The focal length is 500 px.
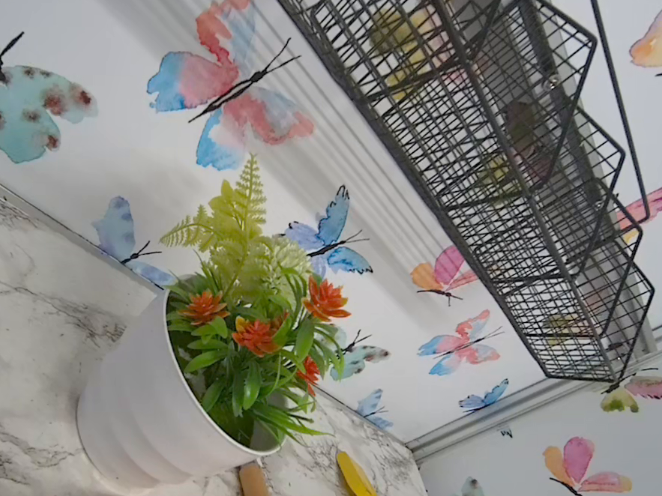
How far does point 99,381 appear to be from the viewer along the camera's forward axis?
31.9cm

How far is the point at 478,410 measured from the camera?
996 mm

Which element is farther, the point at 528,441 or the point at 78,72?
the point at 528,441

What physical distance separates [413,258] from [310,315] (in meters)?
0.393

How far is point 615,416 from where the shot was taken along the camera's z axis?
3.033 ft

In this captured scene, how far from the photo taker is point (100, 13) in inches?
14.72

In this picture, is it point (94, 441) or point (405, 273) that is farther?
point (405, 273)

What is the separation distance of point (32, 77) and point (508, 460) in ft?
3.043

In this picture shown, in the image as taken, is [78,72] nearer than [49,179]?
Yes

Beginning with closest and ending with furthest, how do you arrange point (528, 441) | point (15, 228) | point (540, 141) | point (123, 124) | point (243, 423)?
point (243, 423), point (15, 228), point (123, 124), point (540, 141), point (528, 441)

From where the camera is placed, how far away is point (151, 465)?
0.303 m

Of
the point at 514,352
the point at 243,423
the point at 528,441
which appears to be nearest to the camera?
the point at 243,423

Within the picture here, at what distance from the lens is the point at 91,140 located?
0.429 m

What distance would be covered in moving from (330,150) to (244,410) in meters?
0.292

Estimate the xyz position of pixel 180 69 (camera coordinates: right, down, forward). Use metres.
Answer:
(-0.127, -0.138, 0.422)

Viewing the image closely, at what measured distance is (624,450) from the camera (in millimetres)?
896

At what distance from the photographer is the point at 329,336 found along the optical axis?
0.307 metres

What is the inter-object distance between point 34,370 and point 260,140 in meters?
0.284

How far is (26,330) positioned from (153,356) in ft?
0.420

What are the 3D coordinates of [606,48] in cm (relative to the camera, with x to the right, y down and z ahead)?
(20.9, -14.5, 49.4)

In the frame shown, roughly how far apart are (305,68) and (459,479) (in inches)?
30.85

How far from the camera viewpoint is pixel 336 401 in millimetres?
785

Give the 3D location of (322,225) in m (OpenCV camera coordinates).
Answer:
(-0.015, -0.021, 0.587)
